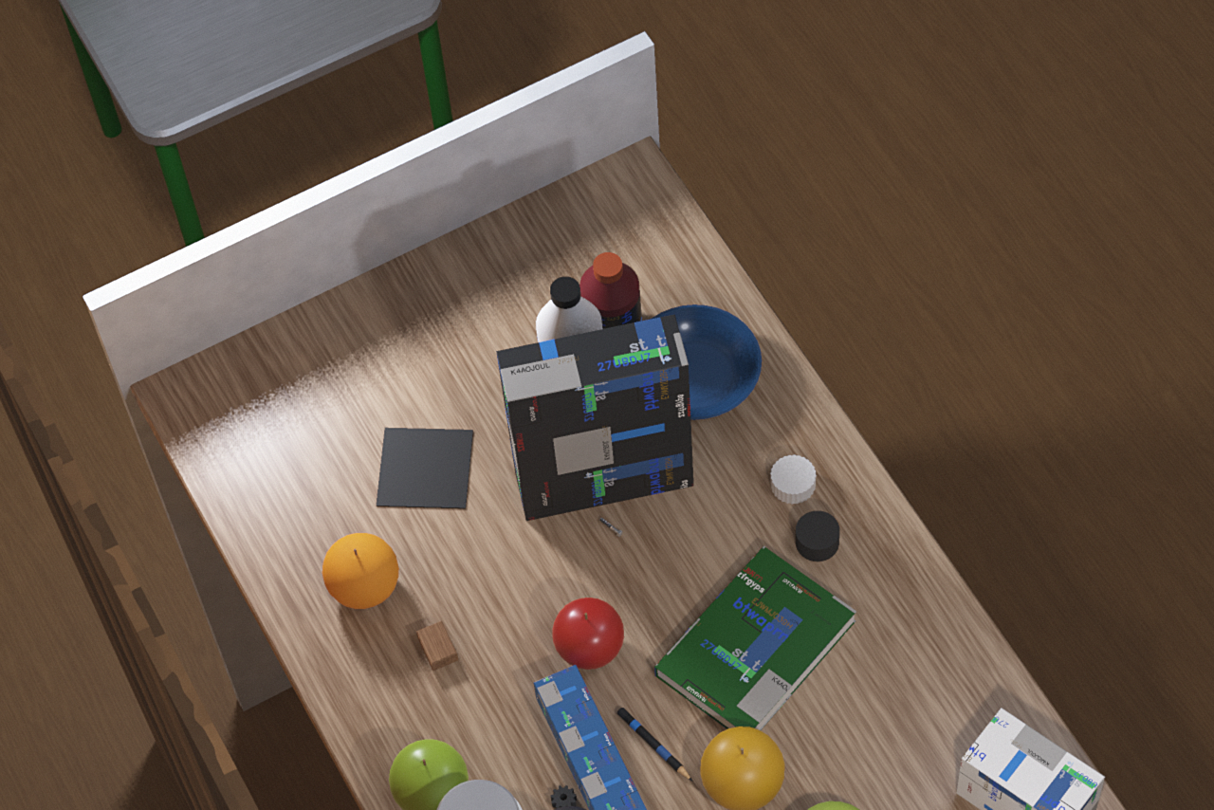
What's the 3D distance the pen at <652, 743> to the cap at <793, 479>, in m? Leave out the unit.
0.32
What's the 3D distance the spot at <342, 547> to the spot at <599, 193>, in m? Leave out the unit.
0.53
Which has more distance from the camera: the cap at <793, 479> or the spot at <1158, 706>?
spot at <1158, 706>
